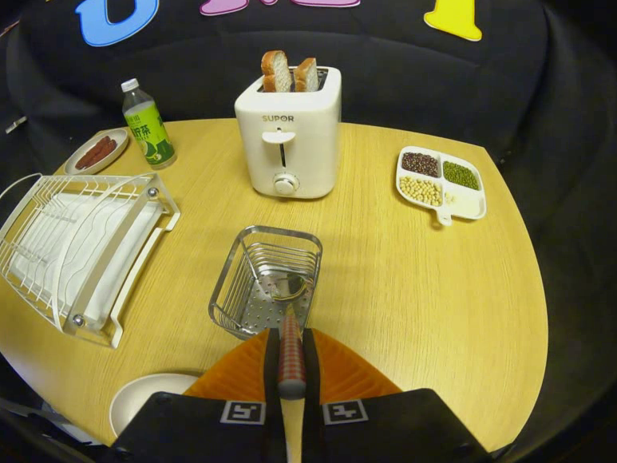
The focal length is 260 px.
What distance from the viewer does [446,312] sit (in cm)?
24.9

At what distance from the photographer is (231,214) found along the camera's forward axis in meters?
0.346

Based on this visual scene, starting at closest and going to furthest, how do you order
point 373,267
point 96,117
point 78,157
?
point 373,267
point 78,157
point 96,117

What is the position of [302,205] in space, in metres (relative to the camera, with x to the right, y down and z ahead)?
(-0.009, -0.041, 0.356)

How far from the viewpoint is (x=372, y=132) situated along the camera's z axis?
0.480 metres

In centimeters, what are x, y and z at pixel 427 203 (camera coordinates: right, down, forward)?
(16.5, -4.5, 33.5)

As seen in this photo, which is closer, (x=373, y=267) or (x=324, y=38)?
(x=373, y=267)

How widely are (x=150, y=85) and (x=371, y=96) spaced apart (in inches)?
22.69

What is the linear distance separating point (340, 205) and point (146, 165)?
392 mm

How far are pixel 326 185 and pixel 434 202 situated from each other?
0.154 metres

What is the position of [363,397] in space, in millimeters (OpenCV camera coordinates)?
(21, 67, 73)

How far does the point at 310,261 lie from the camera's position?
241 millimetres

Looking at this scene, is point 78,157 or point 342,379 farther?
point 78,157

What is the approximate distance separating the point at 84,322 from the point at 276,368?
0.219 metres

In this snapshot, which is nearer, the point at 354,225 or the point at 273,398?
the point at 273,398

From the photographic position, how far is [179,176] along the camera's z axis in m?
0.403

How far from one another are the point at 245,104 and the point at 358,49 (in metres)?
0.390

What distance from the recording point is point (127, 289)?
0.245 meters

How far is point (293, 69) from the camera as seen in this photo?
33.0cm

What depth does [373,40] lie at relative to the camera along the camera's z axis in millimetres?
405

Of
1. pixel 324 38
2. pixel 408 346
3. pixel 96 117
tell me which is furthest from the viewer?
pixel 96 117

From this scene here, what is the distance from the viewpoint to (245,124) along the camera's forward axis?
0.269m

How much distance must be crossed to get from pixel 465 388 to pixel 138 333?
369 millimetres
